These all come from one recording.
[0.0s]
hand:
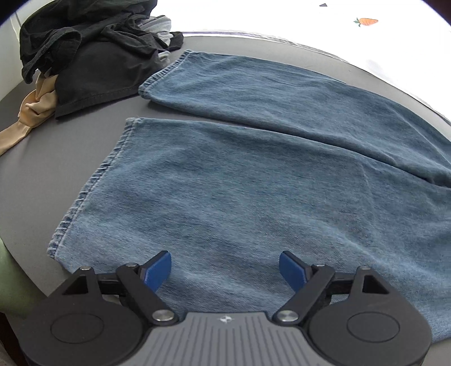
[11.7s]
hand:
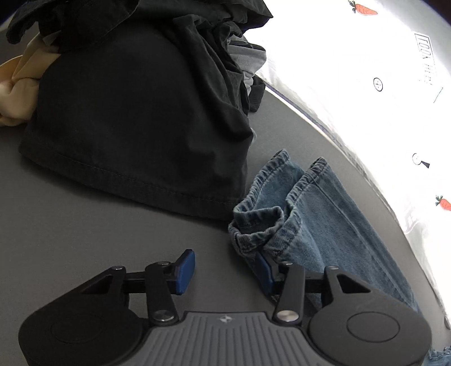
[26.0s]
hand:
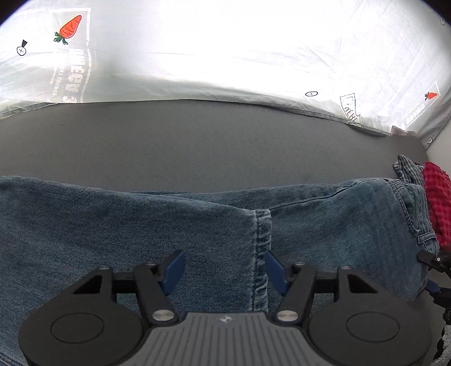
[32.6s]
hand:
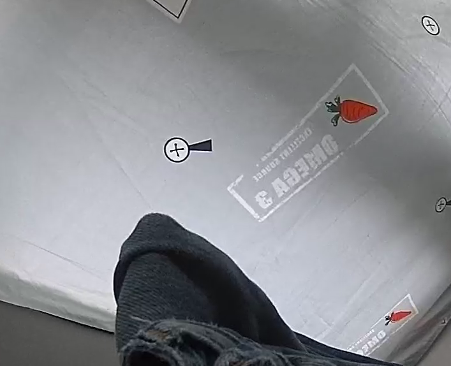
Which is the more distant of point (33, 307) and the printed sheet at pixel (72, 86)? point (33, 307)
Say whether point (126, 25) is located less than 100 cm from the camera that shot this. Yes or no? yes
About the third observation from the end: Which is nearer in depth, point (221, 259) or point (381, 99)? point (221, 259)
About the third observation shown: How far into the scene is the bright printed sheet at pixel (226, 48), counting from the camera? 25.5 cm
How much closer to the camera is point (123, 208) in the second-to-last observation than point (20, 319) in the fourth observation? 36.6 cm
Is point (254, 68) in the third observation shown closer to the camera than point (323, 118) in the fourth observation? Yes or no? yes
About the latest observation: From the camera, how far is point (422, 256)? 79.4 cm
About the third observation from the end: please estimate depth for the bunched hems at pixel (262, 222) 16.6 cm
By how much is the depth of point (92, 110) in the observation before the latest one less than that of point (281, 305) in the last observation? 41.7 cm
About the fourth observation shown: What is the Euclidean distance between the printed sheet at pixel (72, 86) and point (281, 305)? 44.3 cm
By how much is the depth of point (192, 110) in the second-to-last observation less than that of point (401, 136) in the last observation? 29.7 cm
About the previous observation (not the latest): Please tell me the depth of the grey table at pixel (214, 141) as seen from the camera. 29.0 cm
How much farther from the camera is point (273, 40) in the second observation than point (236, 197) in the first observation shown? 16.4 cm
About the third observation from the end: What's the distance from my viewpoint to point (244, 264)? 19.0 cm
